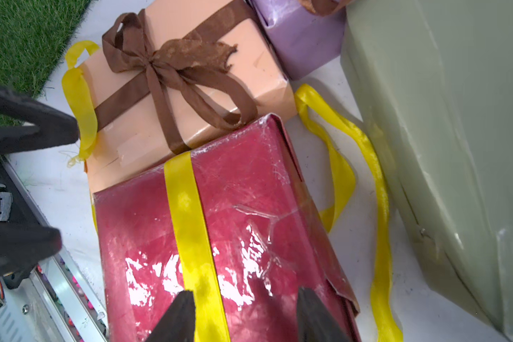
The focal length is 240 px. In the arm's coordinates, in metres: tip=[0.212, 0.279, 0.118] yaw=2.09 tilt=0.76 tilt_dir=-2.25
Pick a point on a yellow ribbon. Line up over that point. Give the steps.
Yellow ribbon: pixel (212, 336)
Going straight down, the gripper lands at: (261, 287)
Gap right in the picture ≈ -0.026 m
Gap up in the picture ≈ -0.024 m
Picture right, in the arm's axes = (cos(yaw), sin(yaw)) = (cos(2.09), sin(2.09)) = (-0.496, 0.868)
Picture up, in the arm's axes = (-sin(yaw), cos(yaw)) = (-0.868, -0.496)
Move = gap right × picture right + gap up × picture up = -0.026 × (-0.496, 0.868) + (-0.024) × (-0.868, -0.496) = (0.034, -0.011) m
New position = tip + move = (0.212, 0.279) + (0.034, -0.011) = (0.246, 0.268) m
Length of the move = √(0.034² + (-0.011)²) = 0.036 m
Lined up before the move (within 0.02 m)? 0.036 ≥ 0.02, so no
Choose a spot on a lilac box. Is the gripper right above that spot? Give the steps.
Lilac box: pixel (304, 36)
Going straight down, the gripper lands at: (261, 287)
Gap right in the picture ≈ 0.026 m
Gap up in the picture ≈ 0.145 m
Picture right, in the arm's axes = (cos(yaw), sin(yaw)) = (cos(2.09), sin(2.09)) = (-0.496, 0.868)
Picture up, in the arm's axes = (-sin(yaw), cos(yaw)) = (-0.868, -0.496)
Move = gap right × picture right + gap up × picture up = 0.026 × (-0.496, 0.868) + 0.145 × (-0.868, -0.496) = (-0.139, -0.049) m
New position = tip + move = (0.212, 0.279) + (-0.139, -0.049) = (0.073, 0.230) m
Length of the move = √((-0.139)² + (-0.049)²) = 0.147 m
Lined up (within 0.02 m)? 0.147 ≥ 0.02, so no
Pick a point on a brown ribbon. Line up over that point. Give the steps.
Brown ribbon: pixel (188, 63)
Going straight down, the gripper lands at: (261, 287)
Gap right in the picture ≈ -0.052 m
Gap up in the picture ≈ 0.131 m
Picture right, in the arm's axes = (cos(yaw), sin(yaw)) = (cos(2.09), sin(2.09)) = (-0.496, 0.868)
Picture up, in the arm's axes = (-sin(yaw), cos(yaw)) = (-0.868, -0.496)
Move = gap right × picture right + gap up × picture up = -0.052 × (-0.496, 0.868) + 0.131 × (-0.868, -0.496) = (-0.088, -0.110) m
New position = tip + move = (0.212, 0.279) + (-0.088, -0.110) = (0.124, 0.169) m
Length of the move = √((-0.088)² + (-0.110)²) = 0.141 m
Lined up before the move (within 0.02 m)? 0.141 ≥ 0.02, so no
